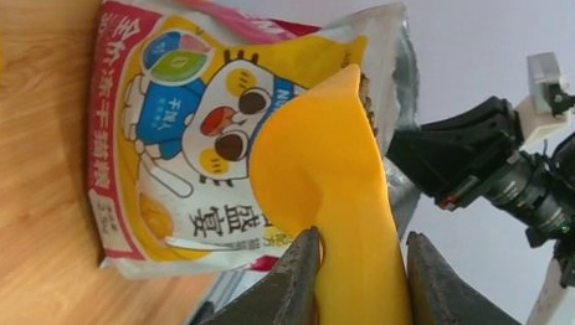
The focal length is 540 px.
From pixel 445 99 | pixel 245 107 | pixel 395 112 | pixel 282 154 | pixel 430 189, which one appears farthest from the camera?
pixel 445 99

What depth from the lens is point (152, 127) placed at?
437 mm

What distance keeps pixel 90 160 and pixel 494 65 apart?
581mm

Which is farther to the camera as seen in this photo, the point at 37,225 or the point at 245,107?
the point at 37,225

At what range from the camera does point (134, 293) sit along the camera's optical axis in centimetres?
60.8

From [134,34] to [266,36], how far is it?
0.112 metres

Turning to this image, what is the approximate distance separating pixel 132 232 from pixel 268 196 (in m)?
0.323

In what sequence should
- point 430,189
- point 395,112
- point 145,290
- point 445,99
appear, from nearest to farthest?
point 395,112, point 430,189, point 145,290, point 445,99

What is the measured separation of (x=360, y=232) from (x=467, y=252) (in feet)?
2.733

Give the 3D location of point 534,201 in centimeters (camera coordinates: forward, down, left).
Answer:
(46.9, 3.6, -22.9)

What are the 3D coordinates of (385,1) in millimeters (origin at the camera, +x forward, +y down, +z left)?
(795, -241, -147)

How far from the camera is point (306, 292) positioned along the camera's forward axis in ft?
0.355

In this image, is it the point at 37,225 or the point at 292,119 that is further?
the point at 37,225

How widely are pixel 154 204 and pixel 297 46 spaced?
17.1 cm

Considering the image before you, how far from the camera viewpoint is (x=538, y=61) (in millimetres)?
429

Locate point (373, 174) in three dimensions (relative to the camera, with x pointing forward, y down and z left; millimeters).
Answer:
(158, 4, -26)

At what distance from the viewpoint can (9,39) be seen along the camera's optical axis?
421mm

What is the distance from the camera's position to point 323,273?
0.126m

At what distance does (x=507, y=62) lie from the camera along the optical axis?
77.7cm

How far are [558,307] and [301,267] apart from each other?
1.645 feet

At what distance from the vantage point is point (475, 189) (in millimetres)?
461

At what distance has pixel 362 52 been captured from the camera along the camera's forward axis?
41.0 centimetres

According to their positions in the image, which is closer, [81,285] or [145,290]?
[81,285]
